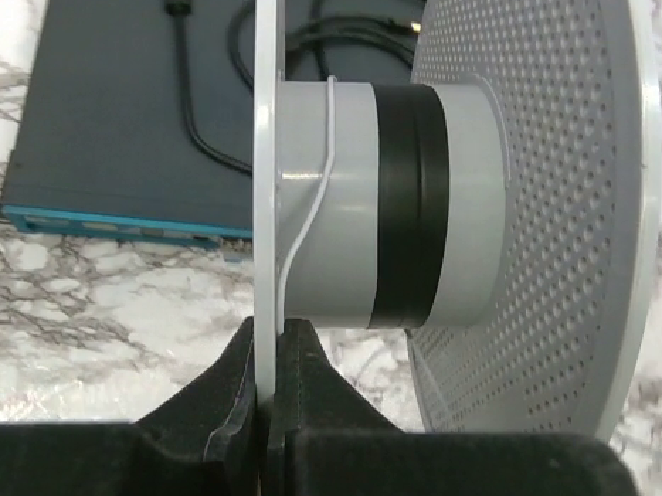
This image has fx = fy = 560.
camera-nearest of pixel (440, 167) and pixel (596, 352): pixel (596, 352)
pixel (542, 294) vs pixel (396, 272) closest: pixel (542, 294)
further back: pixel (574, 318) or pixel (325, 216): pixel (325, 216)
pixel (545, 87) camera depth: 5.0 inches
